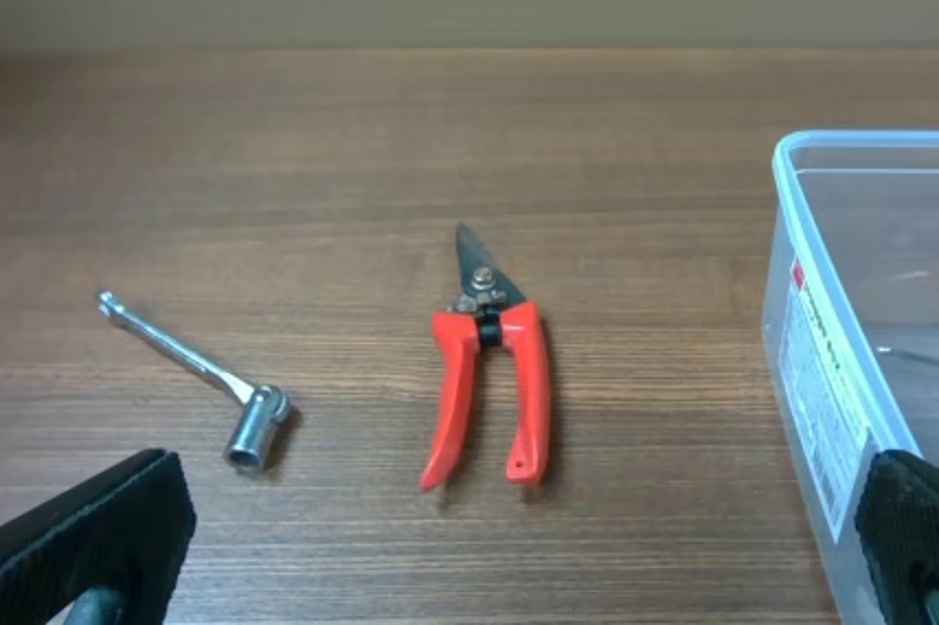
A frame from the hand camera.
- On which side, left or right, of the fingers is the printed label near column 832, row 428? Answer in JSON.
- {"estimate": "right"}
- How far must the arm move sideways so the gripper is aligned with the red pliers near column 492, row 319 in mm? Answer in JSON. Count right as positive.
- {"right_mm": -18}
- How deep is the printed label near column 832, row 428 relative to the fingertips, in the gripper's pointing direction in mm? Answer in JSON.
- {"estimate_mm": 94}
- how far ahead along the gripper direction is the red pliers near column 492, row 319
Report lengths in mm. Answer in JSON.
- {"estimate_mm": 214}
